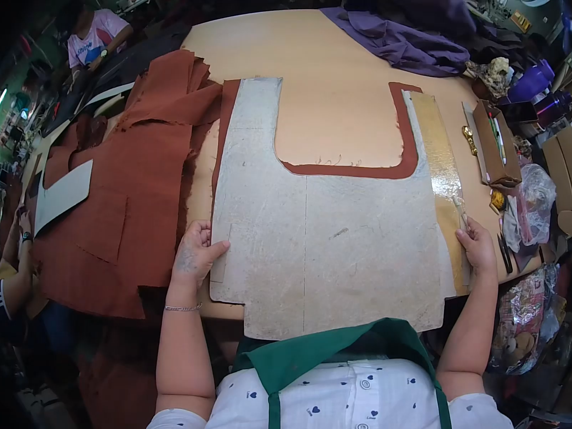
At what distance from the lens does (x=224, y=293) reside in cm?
33.0

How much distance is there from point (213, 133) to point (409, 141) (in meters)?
0.400

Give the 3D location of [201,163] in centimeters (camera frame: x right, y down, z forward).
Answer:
(-16.6, -9.9, 39.9)

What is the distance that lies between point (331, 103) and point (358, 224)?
25.6cm

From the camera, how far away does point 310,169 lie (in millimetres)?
375

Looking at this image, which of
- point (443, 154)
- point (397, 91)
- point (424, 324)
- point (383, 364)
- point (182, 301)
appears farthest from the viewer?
point (397, 91)

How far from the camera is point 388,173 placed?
1.202ft

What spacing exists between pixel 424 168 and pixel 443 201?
0.074 m

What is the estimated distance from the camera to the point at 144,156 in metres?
0.289

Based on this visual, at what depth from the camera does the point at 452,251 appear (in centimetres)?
30.9

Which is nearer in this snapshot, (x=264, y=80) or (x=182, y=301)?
(x=182, y=301)

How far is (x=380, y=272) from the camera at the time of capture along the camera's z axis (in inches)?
12.77

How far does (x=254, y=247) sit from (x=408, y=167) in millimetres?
314

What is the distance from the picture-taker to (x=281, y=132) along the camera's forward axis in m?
0.397

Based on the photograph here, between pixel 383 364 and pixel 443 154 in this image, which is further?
pixel 443 154

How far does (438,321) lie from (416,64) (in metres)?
0.599

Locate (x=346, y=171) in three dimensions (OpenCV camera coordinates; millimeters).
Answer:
(105, -77, 373)

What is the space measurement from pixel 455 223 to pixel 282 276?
32.9cm

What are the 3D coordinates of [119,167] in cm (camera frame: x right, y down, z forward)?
(-26.5, -7.5, 26.8)

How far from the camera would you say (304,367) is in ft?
0.559

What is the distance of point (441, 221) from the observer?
32.6 cm

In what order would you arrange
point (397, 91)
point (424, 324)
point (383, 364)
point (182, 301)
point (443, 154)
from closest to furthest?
point (383, 364) → point (182, 301) → point (424, 324) → point (443, 154) → point (397, 91)
